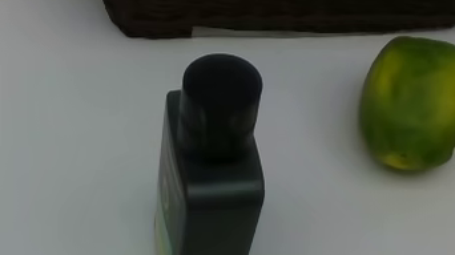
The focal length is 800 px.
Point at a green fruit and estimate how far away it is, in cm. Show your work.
Location: (421, 85)
Edge pixels: (404, 169), (431, 40)
Apparent size = √((431 − 404)² + (169 − 40)²) = 132 px
Physical size ≈ 7.5 cm
Depth = focal length × physical size ÷ apparent size = 800 × 7.5 ÷ 132 = 45.5 cm
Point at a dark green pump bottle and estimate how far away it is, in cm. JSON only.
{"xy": [210, 174], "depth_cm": 33.5}
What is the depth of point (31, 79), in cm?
51.1
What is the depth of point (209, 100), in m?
0.32
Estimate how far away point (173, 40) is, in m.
0.53
